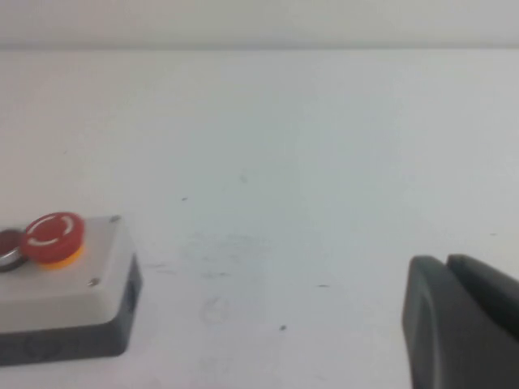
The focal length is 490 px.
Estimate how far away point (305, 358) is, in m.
0.326
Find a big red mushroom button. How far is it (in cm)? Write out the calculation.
Position in the image: (53, 238)
Opposite edges: (21, 240), (83, 240)
Size in pixels = 83 - 21 = 62 px
Real size ≈ 3.8 cm
Depth = focal length · real size / size in pixels = 490 · 3.8 / 62 = 30.0 cm
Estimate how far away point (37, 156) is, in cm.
56.5
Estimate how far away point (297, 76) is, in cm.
68.4
